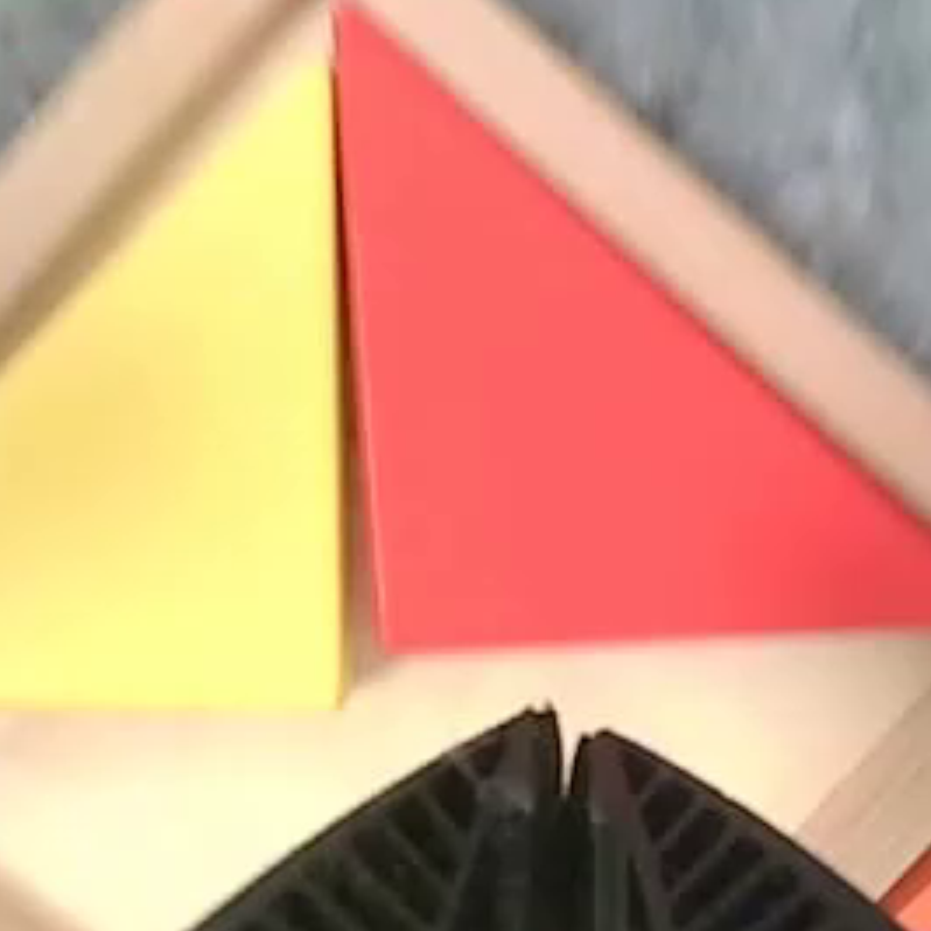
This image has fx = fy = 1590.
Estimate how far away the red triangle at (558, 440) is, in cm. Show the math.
Real size ≈ 4.6 cm
Endpoints: (381, 636), (678, 310)
Size in the image = √((678 − 381)² + (636 − 310)²) = 441 px
Depth = focal length × real size / size in the image = 1590 × 4.6 / 441 = 16.6 cm
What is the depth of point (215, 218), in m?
0.161
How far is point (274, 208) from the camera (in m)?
0.161
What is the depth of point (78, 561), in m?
0.166
